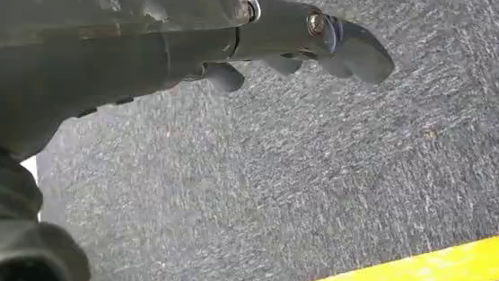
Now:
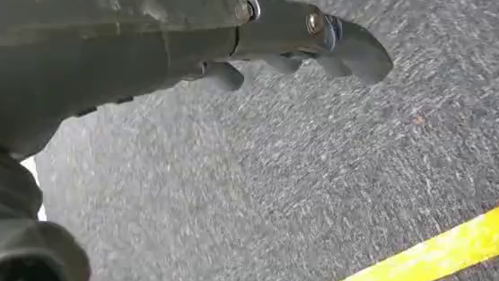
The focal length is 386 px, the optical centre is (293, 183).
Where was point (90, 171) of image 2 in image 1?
[87, 122]
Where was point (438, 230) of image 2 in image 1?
[428, 248]
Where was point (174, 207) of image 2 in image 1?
[168, 174]
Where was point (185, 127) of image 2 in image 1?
[191, 96]
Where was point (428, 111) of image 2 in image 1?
[441, 129]
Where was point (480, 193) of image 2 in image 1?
[477, 220]
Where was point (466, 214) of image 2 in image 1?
[459, 237]
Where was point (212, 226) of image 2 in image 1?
[203, 200]
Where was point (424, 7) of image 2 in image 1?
[457, 21]
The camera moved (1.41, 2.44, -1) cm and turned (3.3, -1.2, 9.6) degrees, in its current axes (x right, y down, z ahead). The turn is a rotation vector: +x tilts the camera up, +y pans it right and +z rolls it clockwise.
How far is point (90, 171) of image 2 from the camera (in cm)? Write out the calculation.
Match in image 1: (87, 122)
Lens distortion: small
Corrected for the turn = (87, 122) rotated by (-3.3, 1.2, -9.6) degrees = (93, 179)
Disparity in y = 179 - 171 = 8 px, too small to triangulate
Depth by eye: about 138.0 cm
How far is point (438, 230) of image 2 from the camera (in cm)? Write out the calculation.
Match in image 1: (428, 248)
Lens distortion: small
Corrected for the turn = (428, 248) rotated by (-3.3, 1.2, -9.6) degrees = (449, 247)
Disparity in y = 247 - 230 = 17 px
Pixels from centre = 247 - 183 = 64 px
Depth = (focal length * move down - pixels from centre * move ahead) / disparity = (386 * 2.44 - 64 * (-1)) / 17 = (941.84 - (-64)) / 17 = 1005.84 / 17 = 59.2 cm
